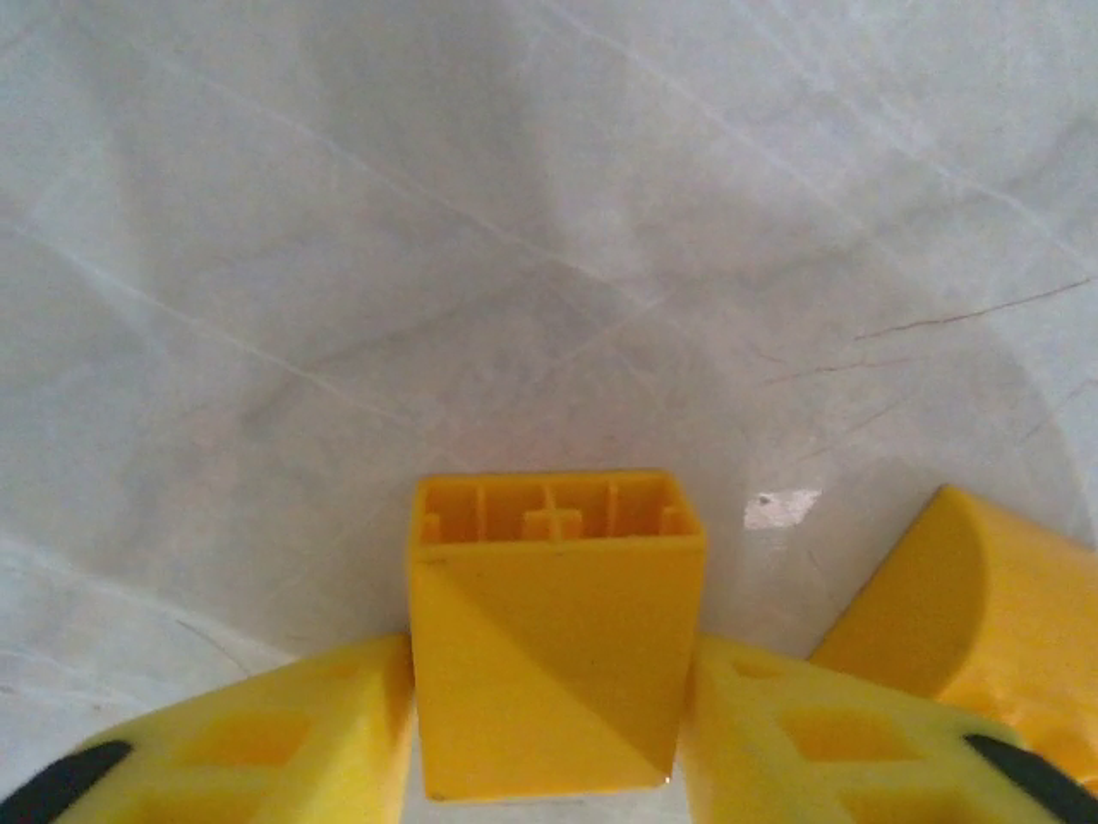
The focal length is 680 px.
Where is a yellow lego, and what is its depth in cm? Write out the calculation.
Position in the image: (556, 636)
Edge pixels: (412, 639), (695, 632)
Apparent size = sqrt((695 - 412)**2 + (639 - 632)**2) = 283 px
Physical size ~ 3.2 cm
Distance from the camera = focal length * physical size / apparent size = 680 * 3.2 / 283 = 7.7 cm
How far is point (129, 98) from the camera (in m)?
0.063
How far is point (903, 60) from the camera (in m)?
0.068
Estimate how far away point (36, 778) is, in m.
0.058
